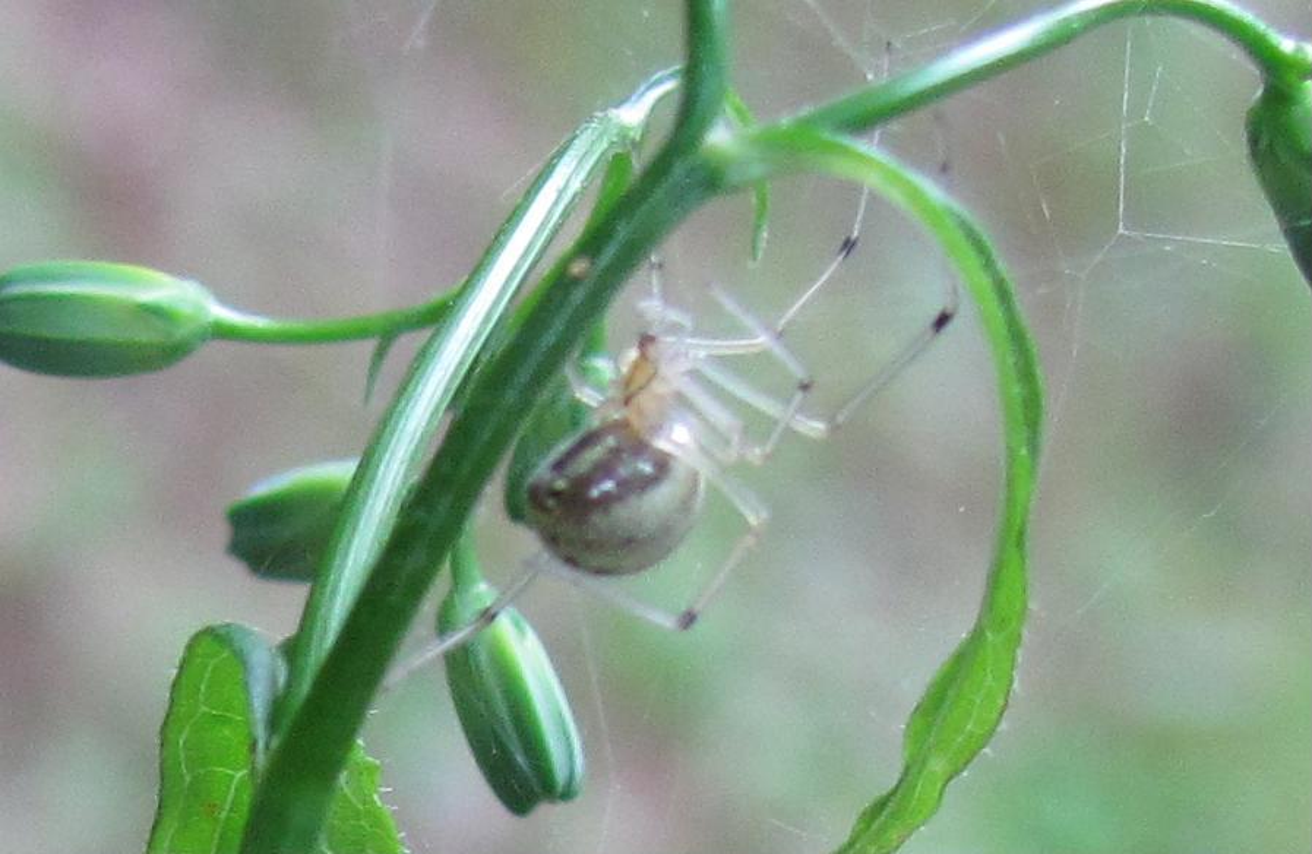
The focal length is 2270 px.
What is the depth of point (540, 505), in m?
0.045
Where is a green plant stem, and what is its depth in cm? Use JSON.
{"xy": [446, 379], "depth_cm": 3.9}
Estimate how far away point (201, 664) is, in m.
0.040
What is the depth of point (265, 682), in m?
0.039
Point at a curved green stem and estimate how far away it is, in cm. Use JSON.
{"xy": [331, 325], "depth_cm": 4.6}
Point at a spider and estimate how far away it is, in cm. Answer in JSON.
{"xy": [675, 451], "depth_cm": 5.1}
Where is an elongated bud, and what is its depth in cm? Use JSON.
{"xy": [508, 698], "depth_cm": 4.7}
